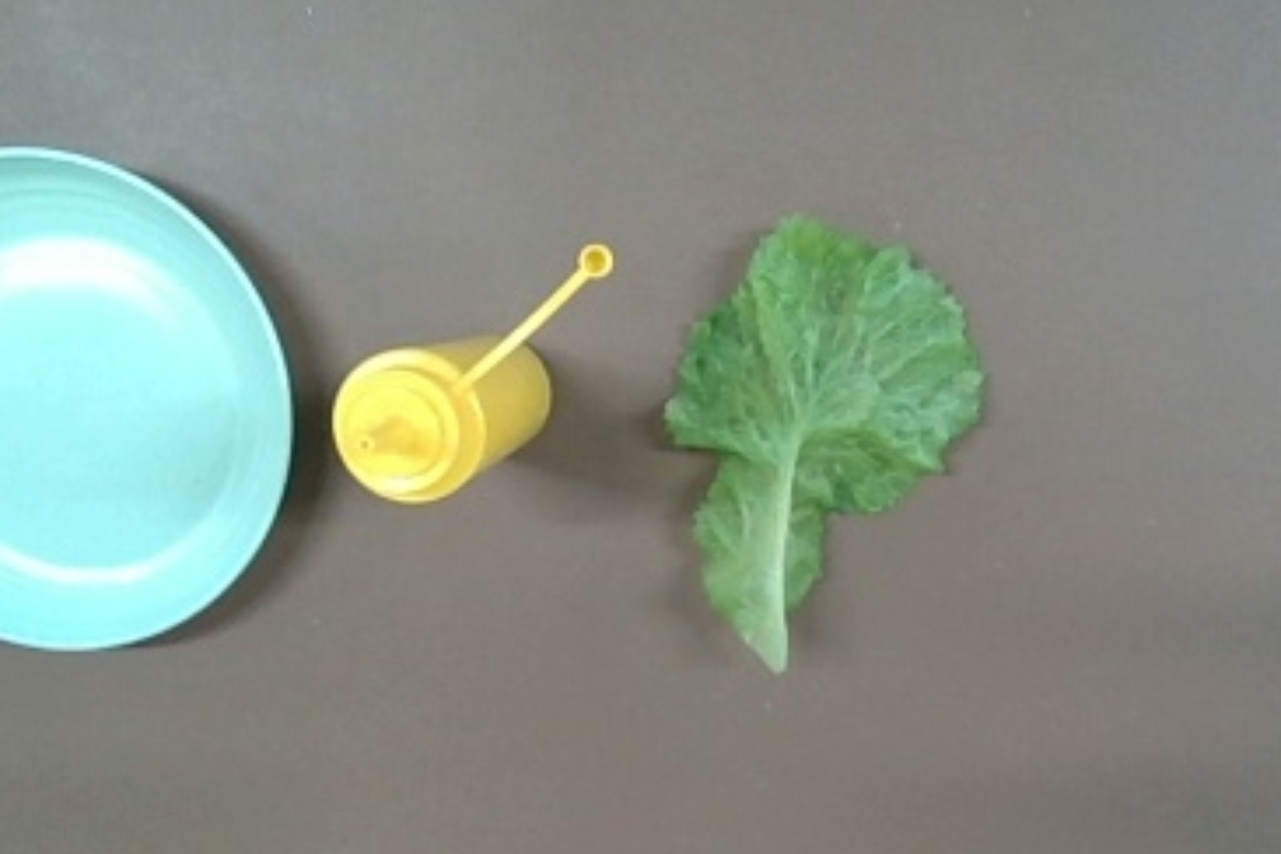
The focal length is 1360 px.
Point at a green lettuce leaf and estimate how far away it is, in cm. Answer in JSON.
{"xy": [831, 383], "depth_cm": 53.1}
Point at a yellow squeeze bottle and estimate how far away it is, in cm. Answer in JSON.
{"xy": [425, 418], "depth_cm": 40.4}
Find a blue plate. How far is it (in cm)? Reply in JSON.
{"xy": [47, 386], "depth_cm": 55.3}
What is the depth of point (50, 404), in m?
0.55
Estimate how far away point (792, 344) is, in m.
0.53
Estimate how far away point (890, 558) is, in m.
0.56
